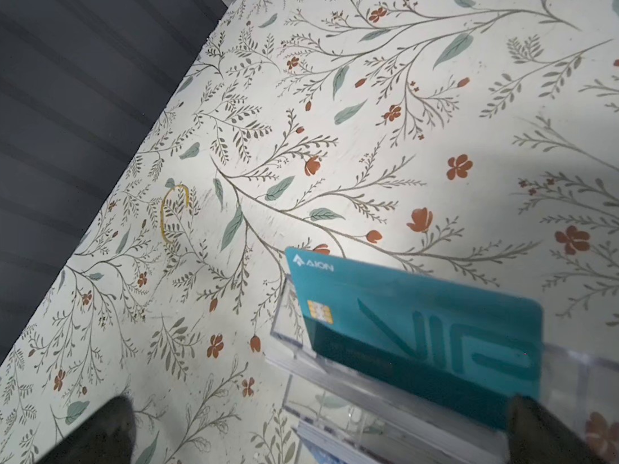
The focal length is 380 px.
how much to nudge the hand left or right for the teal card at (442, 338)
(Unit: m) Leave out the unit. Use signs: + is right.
0.037

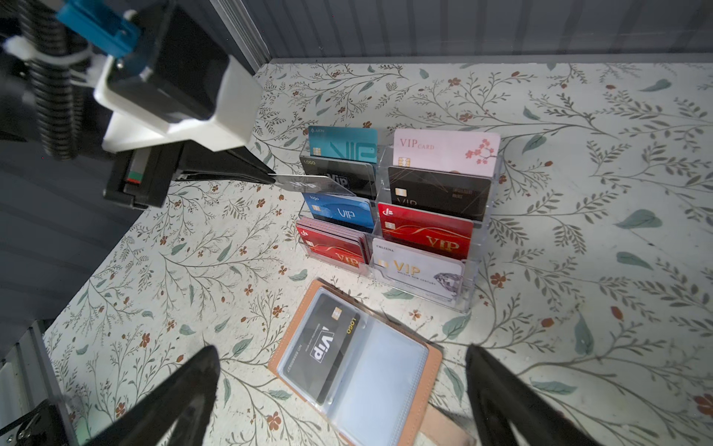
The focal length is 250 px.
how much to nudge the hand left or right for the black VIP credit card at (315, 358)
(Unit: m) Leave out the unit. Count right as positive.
-0.027

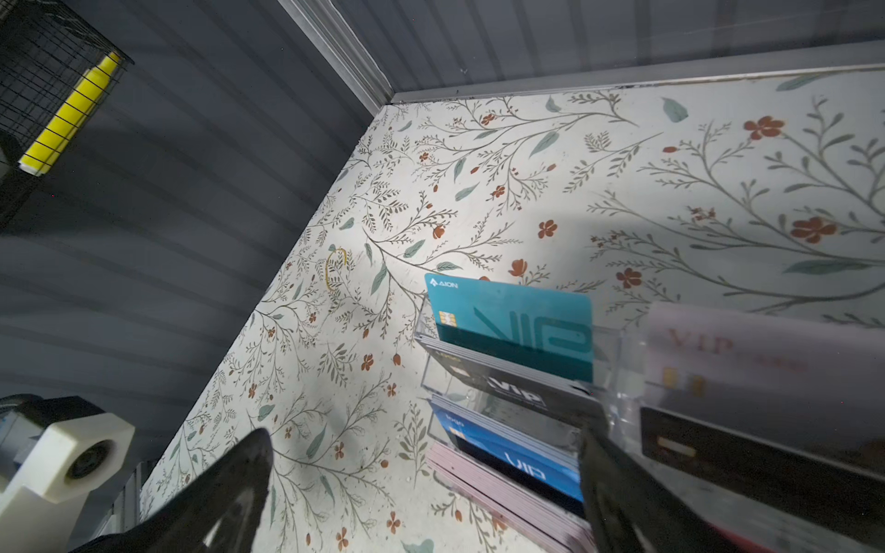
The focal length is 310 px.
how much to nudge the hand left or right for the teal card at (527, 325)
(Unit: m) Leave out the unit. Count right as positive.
0.048

